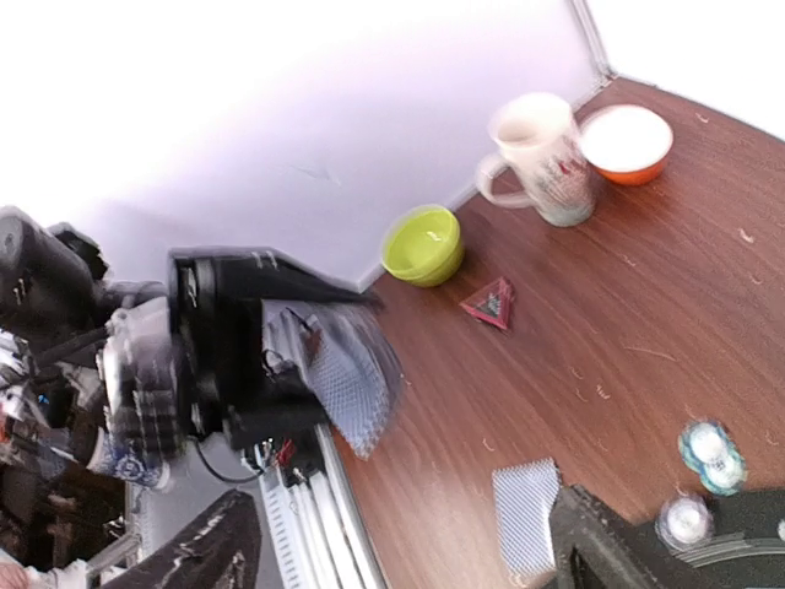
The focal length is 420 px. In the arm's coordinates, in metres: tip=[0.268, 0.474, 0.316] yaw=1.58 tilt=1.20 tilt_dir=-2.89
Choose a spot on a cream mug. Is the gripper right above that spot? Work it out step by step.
Cream mug: at (557, 193)
Going straight down, the gripper lands at: (595, 548)
Gap right in the picture ≈ 0.070 m (measured parallel to the ground, though from here the point appears left of the landing spot)
Gap up in the picture ≈ 0.353 m
Picture right, in the arm's axes = (cos(yaw), sin(yaw)) = (cos(1.58), sin(1.58)) = (-0.009, 1.000)
Picture up, in the arm's axes = (-sin(yaw), cos(yaw)) = (-1.000, -0.009)
Move = gap right × picture right + gap up × picture up = 0.070 × (-0.009, 1.000) + 0.353 × (-1.000, -0.009) = (-0.354, 0.067) m
Goal = tip + move = (0.268, 0.474) + (-0.354, 0.067) = (-0.086, 0.541) m
Distance to move = √((-0.354)² + 0.067²) = 0.360 m
Lined up (within 0.02 m)? 0.360 ≥ 0.02, so no
